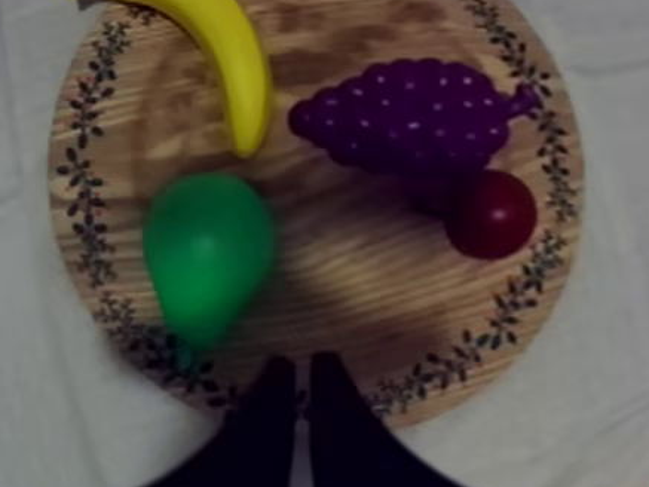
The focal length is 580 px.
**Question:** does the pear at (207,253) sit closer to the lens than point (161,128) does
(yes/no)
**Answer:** Yes

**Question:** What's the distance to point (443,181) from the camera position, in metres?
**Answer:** Around 0.310 m.

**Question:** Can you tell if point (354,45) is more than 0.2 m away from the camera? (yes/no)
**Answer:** Yes

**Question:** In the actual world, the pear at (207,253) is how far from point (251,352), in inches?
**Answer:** It's about 2.7 in.

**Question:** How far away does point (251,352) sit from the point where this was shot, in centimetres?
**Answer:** It's roughly 28.8 cm from the lens.

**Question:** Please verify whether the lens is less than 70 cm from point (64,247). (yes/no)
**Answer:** Yes

